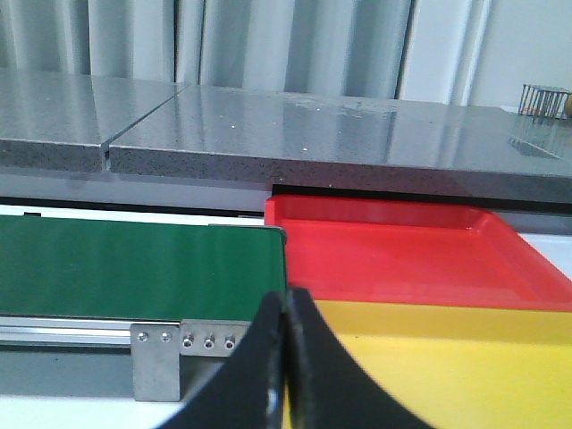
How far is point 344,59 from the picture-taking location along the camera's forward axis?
1.187m

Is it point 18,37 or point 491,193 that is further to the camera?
point 18,37

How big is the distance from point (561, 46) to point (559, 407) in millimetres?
1100

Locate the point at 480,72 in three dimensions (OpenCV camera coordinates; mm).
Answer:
(516, -343, 1162)

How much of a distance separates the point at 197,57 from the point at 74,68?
32.4 centimetres

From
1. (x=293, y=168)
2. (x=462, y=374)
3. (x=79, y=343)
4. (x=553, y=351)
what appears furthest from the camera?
(x=293, y=168)

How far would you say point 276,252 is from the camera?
402 millimetres

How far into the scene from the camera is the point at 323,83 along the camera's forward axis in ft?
4.045

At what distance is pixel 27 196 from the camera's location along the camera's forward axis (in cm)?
61.9

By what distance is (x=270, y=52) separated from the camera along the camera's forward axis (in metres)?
1.197

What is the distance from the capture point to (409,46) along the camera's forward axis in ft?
3.798

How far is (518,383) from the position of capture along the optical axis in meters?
0.364

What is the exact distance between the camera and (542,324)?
409 millimetres

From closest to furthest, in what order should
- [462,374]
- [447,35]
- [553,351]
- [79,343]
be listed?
[79,343], [462,374], [553,351], [447,35]

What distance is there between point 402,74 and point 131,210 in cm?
85.4

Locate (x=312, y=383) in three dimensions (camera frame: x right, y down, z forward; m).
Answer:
(0.005, 0.029, 0.072)

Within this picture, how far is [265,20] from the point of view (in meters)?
1.172

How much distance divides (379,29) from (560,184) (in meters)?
0.715

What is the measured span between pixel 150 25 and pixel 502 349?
1078mm

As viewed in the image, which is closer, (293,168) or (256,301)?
(256,301)

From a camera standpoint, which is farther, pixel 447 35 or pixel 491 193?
pixel 447 35

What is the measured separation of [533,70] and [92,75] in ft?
3.775

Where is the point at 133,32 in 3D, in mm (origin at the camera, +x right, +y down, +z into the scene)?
(-388, -444, 1150)
